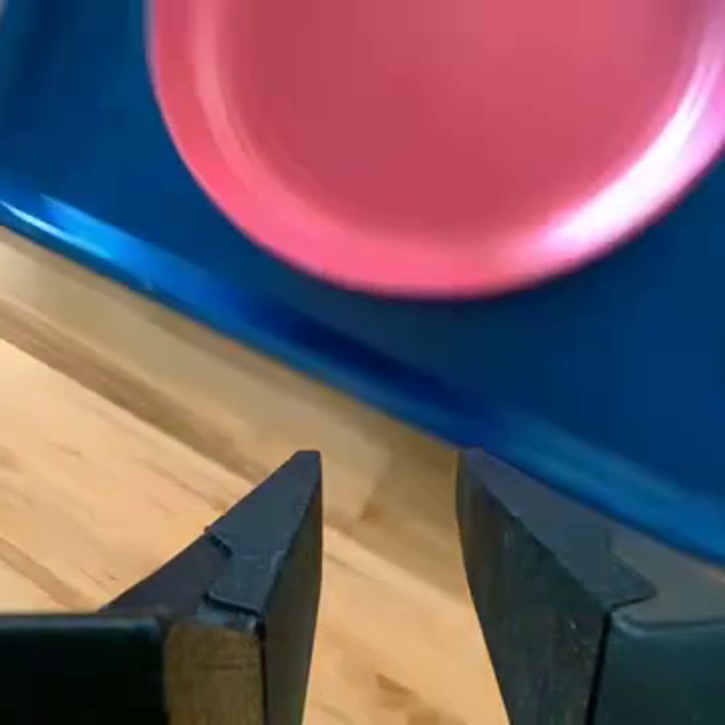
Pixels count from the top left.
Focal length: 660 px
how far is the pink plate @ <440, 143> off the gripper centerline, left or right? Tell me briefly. Roughly 1.4 inches to the right.
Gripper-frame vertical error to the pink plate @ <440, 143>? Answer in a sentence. That's 1.8 inches up, gripper frame.
